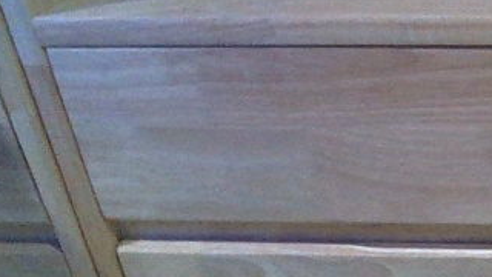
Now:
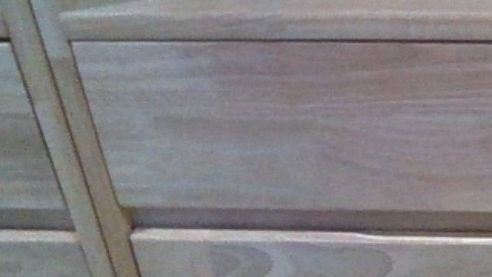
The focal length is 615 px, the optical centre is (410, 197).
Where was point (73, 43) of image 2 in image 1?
[48, 50]
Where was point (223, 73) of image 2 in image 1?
[210, 80]
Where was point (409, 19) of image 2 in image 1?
[409, 23]
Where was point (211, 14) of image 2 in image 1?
[195, 18]
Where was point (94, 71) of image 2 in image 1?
[72, 79]
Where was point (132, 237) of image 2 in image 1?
[119, 250]
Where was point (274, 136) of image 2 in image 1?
[266, 146]
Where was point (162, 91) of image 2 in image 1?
[145, 100]
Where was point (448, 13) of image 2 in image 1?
[450, 16]
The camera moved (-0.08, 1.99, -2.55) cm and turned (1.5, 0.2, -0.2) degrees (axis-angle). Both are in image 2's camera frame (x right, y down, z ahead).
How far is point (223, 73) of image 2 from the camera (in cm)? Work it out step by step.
Same point in image 1: (210, 80)
Lens distortion: small
Corrected for the turn = (210, 80) rotated by (-1.5, -0.2, 0.2) degrees = (209, 96)
Disparity in y = 96 - 73 = 23 px
Pixels from centre = 96 - 197 = -101 px
Depth = (focal length * move down - pixels from centre * move ahead) / disparity = (615 * 1.99 - (-101) * (-2.55)) / 23 = (1223.85 - 257.55) / 23 = 966.3 / 23 = 42.0 cm
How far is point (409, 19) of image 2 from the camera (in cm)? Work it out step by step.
Same point in image 1: (409, 23)
Lens distortion: small
Corrected for the turn = (409, 23) rotated by (-1.5, -0.2, 0.2) degrees = (407, 40)
Disparity in y = 40 - 19 = 21 px
Pixels from centre = 40 - 197 = -157 px
Depth = (focal length * move down - pixels from centre * move ahead) / disparity = (615 * 1.99 - (-157) * (-2.55)) / 21 = (1223.85 - 400.35) / 21 = 823.5 / 21 = 39.2 cm
